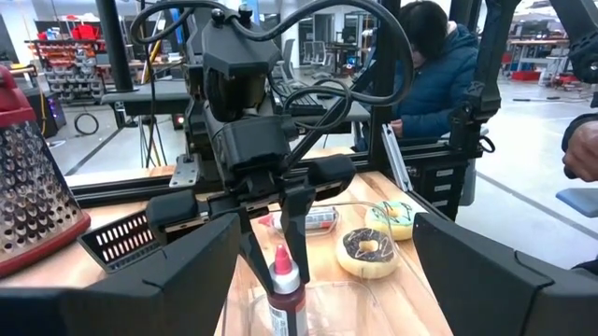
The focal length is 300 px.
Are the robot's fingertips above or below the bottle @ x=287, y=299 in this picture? above
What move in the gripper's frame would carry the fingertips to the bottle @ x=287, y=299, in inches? 0.9 left, then 5.2 down, then 4.1 forward
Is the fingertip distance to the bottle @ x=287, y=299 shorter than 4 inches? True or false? false
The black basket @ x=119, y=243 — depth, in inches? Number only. 16.6
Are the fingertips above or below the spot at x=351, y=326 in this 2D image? above
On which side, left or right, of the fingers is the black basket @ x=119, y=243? left
